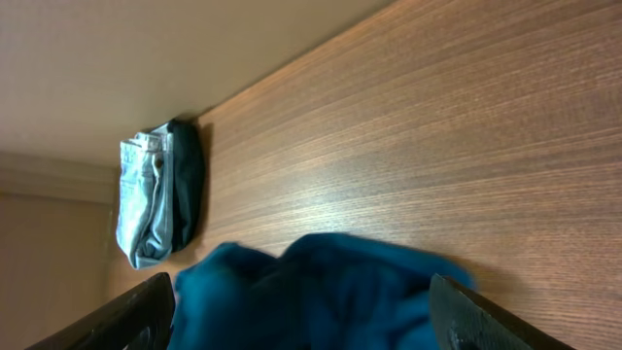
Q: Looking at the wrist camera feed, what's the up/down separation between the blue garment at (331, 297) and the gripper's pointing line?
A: Down: 7.2 in
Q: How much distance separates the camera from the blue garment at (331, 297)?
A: 13.0 in
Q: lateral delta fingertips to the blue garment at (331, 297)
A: Right: 0.9 in
